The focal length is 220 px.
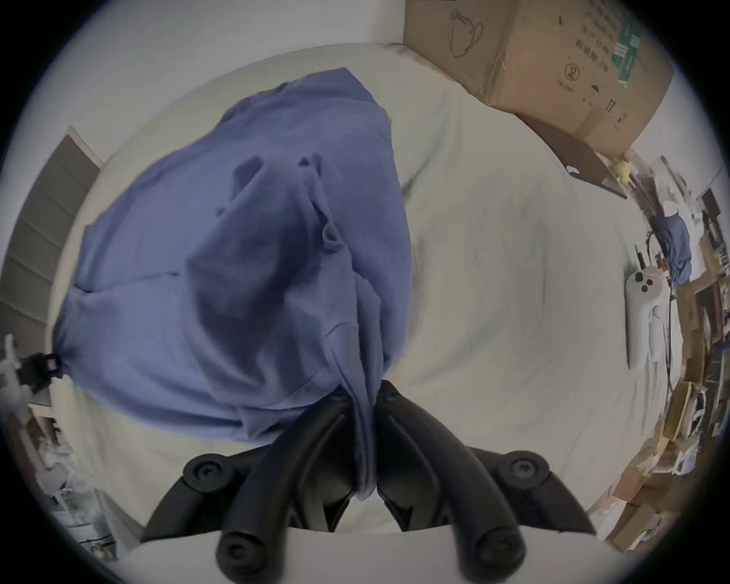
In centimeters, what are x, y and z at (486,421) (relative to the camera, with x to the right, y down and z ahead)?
(8.2, 8.7, 11.4)

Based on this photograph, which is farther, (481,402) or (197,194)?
(197,194)

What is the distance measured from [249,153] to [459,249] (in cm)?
21.8

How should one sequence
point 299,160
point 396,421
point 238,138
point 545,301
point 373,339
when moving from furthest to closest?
point 238,138
point 299,160
point 545,301
point 373,339
point 396,421

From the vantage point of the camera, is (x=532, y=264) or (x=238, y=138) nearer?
(x=532, y=264)

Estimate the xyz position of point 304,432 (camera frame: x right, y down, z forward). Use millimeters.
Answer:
(-21, 49, 64)

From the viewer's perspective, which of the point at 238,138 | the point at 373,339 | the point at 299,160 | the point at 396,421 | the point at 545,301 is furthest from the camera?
the point at 238,138

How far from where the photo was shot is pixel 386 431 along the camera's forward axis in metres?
0.07

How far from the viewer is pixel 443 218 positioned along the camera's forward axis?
0.502 feet

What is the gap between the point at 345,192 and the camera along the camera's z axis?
0.476 ft

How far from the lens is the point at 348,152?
159 millimetres

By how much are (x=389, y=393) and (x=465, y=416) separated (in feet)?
0.23

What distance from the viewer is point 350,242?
13.2cm

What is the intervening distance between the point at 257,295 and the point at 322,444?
0.10m

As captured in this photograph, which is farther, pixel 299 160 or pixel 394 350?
pixel 299 160

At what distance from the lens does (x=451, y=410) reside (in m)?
0.12

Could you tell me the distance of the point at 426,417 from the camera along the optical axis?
72mm

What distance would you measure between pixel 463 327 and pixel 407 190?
4.48 inches

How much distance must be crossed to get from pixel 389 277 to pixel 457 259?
0.06 metres

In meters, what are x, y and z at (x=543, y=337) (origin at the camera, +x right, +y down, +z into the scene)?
(0.136, 0.034, 0.127)

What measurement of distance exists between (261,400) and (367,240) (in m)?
0.12

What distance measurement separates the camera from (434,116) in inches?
7.94

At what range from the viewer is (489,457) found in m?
0.05
